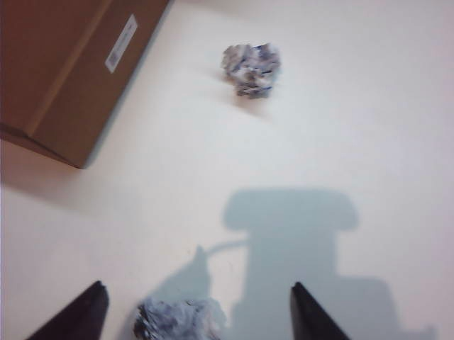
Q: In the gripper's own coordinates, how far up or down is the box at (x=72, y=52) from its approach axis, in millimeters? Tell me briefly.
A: Estimate: 42 millimetres up.
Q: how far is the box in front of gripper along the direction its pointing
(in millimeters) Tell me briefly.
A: Something like 128 millimetres.
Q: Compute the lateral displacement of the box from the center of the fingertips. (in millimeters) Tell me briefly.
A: From here, 84 millimetres left.
